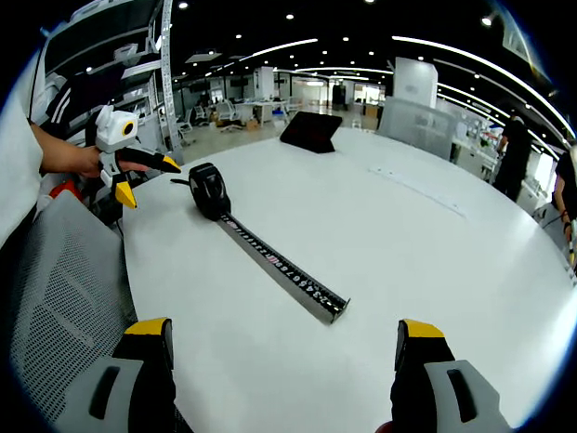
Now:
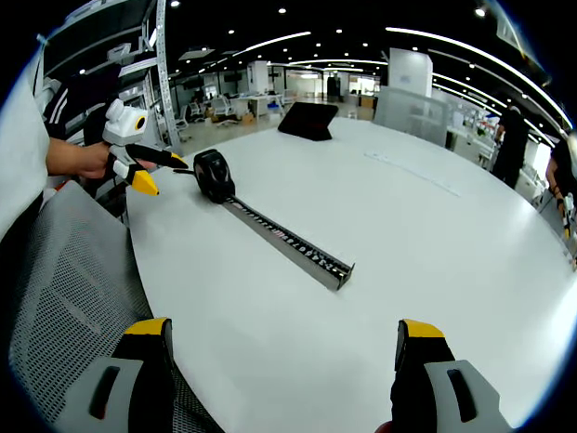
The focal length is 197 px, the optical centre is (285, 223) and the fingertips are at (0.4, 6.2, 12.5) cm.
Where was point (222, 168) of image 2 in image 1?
[217, 185]
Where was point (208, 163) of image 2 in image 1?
[203, 178]
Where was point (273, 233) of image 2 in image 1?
[267, 259]
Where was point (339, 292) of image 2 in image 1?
[333, 326]
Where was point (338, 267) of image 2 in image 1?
[333, 301]
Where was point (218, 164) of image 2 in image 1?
[213, 179]
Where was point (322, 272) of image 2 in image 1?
[316, 305]
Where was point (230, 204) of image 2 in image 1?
[225, 223]
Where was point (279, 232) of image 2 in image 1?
[273, 258]
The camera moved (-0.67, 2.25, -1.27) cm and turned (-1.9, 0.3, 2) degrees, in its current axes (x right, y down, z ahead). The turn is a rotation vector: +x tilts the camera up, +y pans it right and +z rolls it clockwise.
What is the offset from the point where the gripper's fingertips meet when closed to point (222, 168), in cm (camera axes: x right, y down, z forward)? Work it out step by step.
Same point in image 1: (217, 185)
Lens distortion: small
Corrected for the turn = (217, 185) rotated by (1.9, -0.3, -2) degrees = (214, 181)
Shift in y = 181 − 168 = 13 px
Pixels from centre = 181 − 223 = -42 px
Depth = (focal length × move down − pixels from centre × move ahead) ÷ shift = (197 × 2.25 − (-42) × (-1.27)) ÷ 13 = (443.25 − 53.34) ÷ 13 = 389.91 ÷ 13 = 30.0 cm
Right of the camera ≈ -10.2 cm
Down from the camera ≈ -9.0 cm
From the fingertips = (right, down, depth) − fingertips = (-10.2, -9.0, 30.0) − (0.4, 6.2, 12.5) = (-10.6, -15.2, 17.5) cm
If I closed now, would that point be between the fingertips? no
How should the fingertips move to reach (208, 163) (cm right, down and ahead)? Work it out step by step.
Same point in image 1: (203, 178)
Lens distortion: too large to triangulate
Depth by eye ≈ 29.4 cm
Right of the camera ≈ -12.6 cm
Down from the camera ≈ -9.9 cm
From the fingertips = (right, down, depth) − fingertips = (-12.6, -9.9, 29.4) − (0.4, 6.2, 12.5) = (-13.0, -16.1, 16.9) cm
If I closed now, would that point be between the fingertips? no
